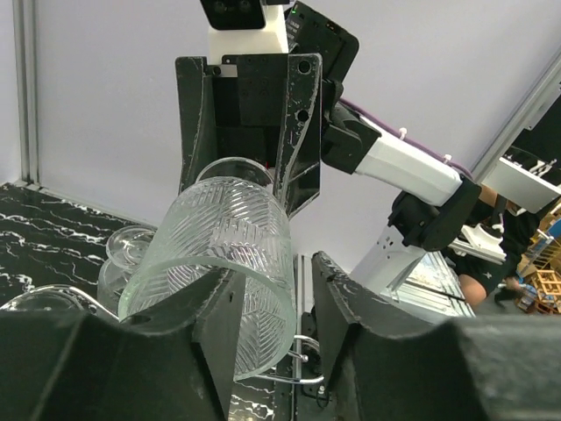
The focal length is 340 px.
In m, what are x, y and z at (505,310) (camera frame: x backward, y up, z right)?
(-2.650, -0.762, 1.752)

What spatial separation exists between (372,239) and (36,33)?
3.015 feet

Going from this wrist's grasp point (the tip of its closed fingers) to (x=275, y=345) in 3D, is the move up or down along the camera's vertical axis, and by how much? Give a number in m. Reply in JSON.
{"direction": "down", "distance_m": 0.036}

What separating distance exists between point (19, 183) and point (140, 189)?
279 millimetres

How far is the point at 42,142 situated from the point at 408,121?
0.88 m

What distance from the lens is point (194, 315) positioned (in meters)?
0.08

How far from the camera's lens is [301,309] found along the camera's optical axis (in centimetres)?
81.7

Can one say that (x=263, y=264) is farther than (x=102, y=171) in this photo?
No

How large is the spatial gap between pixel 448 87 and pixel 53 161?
961mm

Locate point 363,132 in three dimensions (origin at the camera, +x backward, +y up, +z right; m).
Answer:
(-0.364, 0.086, 0.087)

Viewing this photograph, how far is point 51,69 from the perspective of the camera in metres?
0.74

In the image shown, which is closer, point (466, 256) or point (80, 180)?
point (80, 180)

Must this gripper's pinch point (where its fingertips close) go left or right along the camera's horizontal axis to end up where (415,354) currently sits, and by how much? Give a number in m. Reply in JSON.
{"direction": "right", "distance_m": 0.020}

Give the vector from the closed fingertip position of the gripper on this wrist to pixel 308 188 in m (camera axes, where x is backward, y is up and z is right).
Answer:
(-0.115, 0.039, 0.022)

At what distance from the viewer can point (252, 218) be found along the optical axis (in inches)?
5.73

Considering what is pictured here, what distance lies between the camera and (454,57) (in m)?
0.70

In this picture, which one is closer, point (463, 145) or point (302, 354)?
point (302, 354)

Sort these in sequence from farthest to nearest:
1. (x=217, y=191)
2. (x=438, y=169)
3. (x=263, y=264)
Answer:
(x=438, y=169) → (x=217, y=191) → (x=263, y=264)

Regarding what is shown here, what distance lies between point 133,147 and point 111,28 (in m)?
0.26

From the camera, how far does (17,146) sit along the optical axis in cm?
80.5

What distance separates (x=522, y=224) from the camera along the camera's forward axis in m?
1.50

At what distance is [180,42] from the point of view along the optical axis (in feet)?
2.31

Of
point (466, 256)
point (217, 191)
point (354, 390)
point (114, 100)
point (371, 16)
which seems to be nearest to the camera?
point (354, 390)

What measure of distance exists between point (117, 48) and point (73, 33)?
0.300 feet

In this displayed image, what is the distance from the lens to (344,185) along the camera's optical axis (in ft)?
2.83

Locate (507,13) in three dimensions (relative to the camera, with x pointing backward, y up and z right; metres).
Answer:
(-0.661, 0.391, 0.440)

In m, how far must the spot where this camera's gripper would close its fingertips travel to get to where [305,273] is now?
0.80
